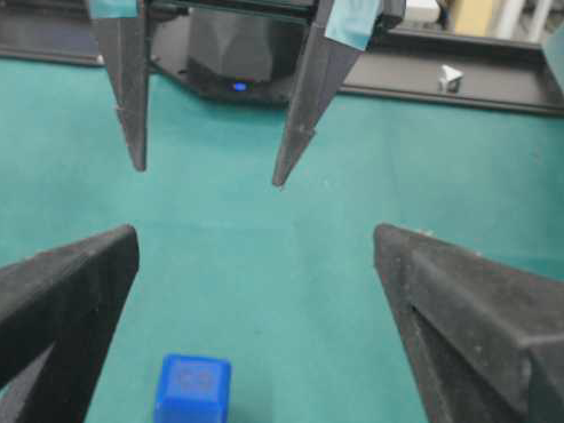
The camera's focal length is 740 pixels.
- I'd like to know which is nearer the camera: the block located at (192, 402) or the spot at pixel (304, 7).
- the spot at pixel (304, 7)
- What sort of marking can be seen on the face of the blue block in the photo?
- Faint letter-like marks
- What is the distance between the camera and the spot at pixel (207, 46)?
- about 0.662 meters
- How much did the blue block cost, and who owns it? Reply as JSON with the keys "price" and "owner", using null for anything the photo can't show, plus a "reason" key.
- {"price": null, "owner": null, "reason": "The photo can't show what the block cost or who owns it."}
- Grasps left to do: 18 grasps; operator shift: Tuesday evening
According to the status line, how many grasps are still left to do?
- There are 18 grasps left to do.
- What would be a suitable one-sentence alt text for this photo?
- Dark gripper fingers reach over a green work surface with a small blue block near the bottom edge.
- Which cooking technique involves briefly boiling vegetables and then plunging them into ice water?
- Blanching
